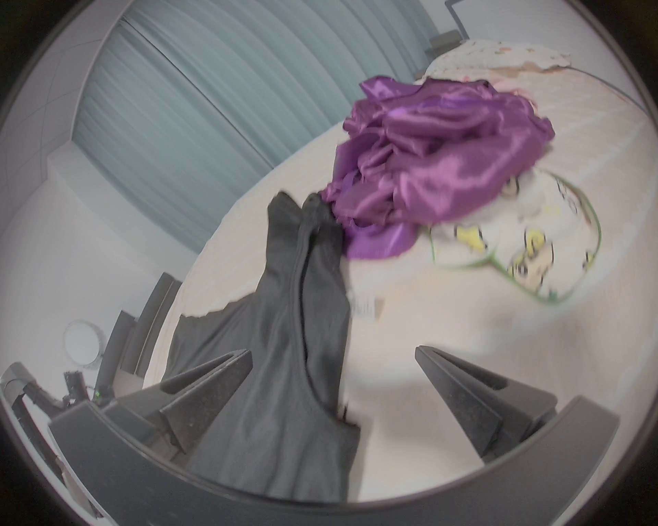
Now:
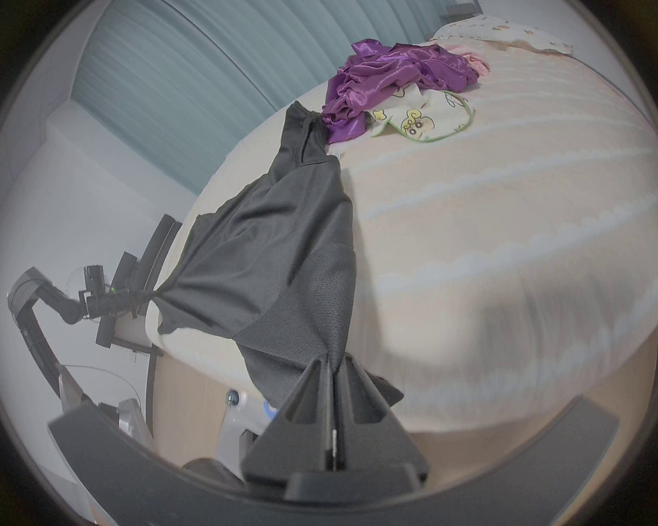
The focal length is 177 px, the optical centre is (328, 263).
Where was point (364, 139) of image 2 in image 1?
[424, 268]
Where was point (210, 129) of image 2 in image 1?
[207, 187]
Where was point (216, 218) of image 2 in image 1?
[197, 342]
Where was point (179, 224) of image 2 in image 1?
[178, 283]
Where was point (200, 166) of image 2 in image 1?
[199, 224]
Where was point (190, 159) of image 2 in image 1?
[188, 216]
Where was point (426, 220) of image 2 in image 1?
out of view
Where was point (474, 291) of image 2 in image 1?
out of view
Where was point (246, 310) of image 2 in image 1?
out of view
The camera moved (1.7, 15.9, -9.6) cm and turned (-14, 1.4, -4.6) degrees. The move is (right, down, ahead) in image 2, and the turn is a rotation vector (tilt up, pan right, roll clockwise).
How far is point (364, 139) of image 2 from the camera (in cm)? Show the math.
In image 1: (424, 268)
Lens distortion: too large to triangulate
Estimated depth: about 22.5 cm
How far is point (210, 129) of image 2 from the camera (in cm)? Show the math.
In image 1: (207, 187)
Lens distortion: too large to triangulate
Estimated depth: about 126.9 cm
